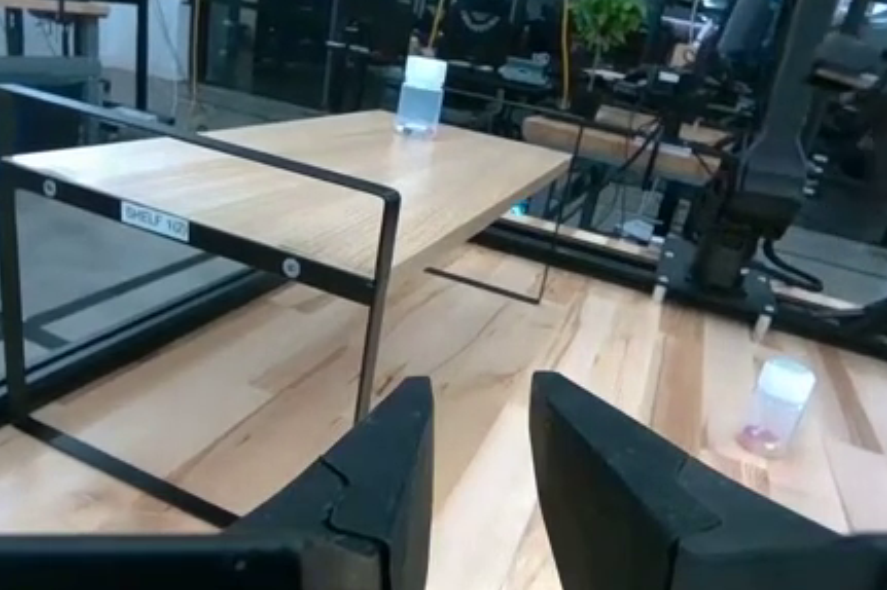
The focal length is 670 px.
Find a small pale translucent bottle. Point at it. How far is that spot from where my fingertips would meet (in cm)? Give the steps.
Where the fingertips would meet: pixel (480, 404), depth ≈ 11.0 cm
Small pale translucent bottle: pixel (785, 387), depth ≈ 44.7 cm
Forward = object depth - fingertip depth = 44.7 - 11.0 = 33.7 cm
Right of the fingertips ≈ 23.7 cm
Down from the fingertips ≈ 4.8 cm
Total distance = sqrt(forward^2 + right^2 + down^2) = sqrt(33.7^2 + 23.7^2 + 4.8^2) = 41.5 cm
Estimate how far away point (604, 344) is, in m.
0.59
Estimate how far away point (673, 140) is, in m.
2.09
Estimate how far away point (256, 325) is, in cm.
51.6
